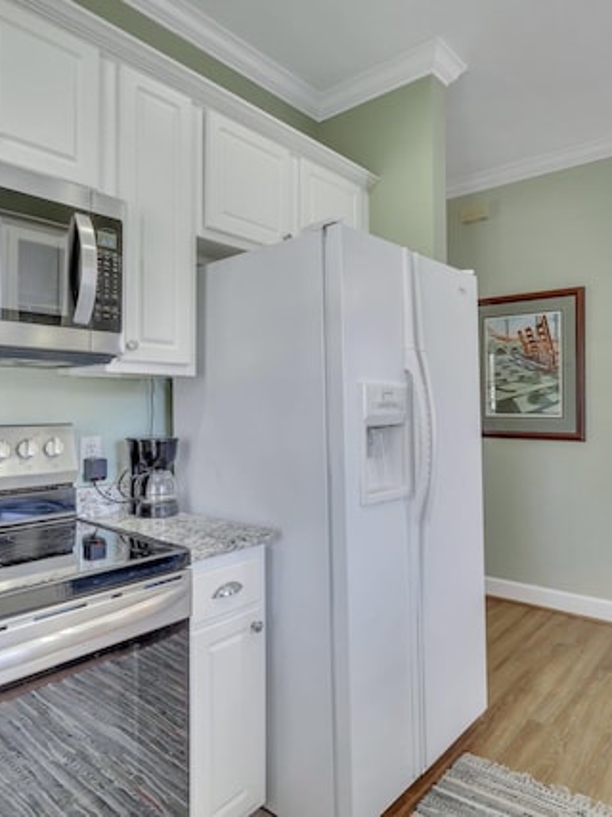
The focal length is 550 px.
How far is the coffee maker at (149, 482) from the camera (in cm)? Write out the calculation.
Endpoints: (152, 437), (154, 517)
Real size ~ 27.4 cm
Size in the image = sqrt((154 - 152)**2 + (517 - 437)**2) = 80 px
Depth = focal length * real size / size in the image = 550 * 27.4 / 80 = 188.4 cm
